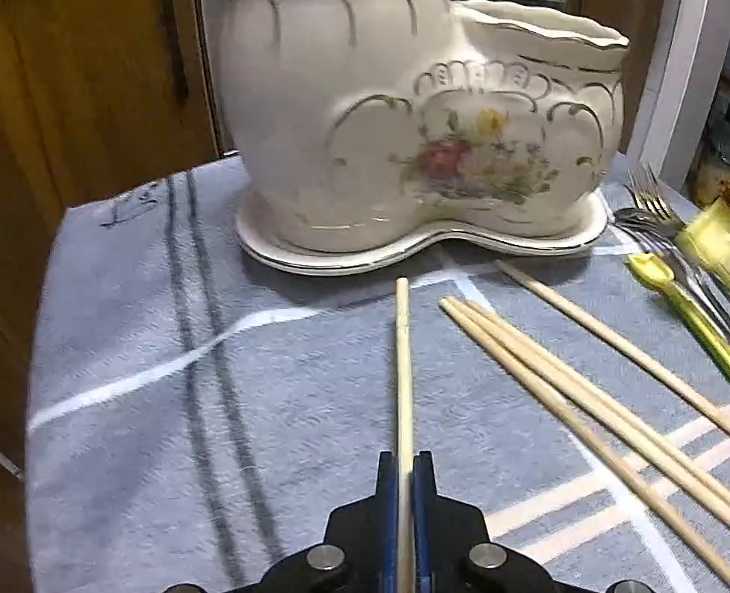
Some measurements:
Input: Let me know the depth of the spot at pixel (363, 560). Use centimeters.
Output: 7.6
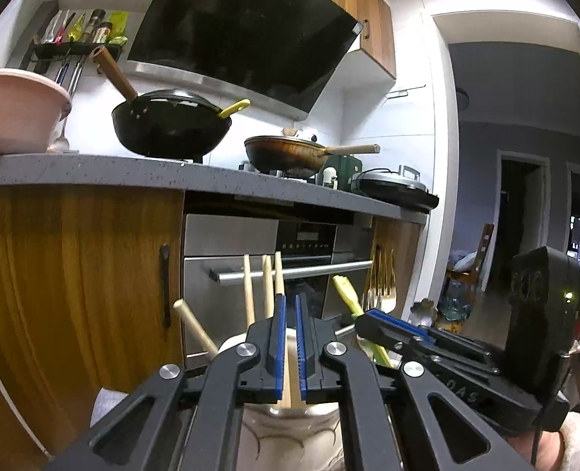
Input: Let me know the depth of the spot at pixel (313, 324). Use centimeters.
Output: 9.9
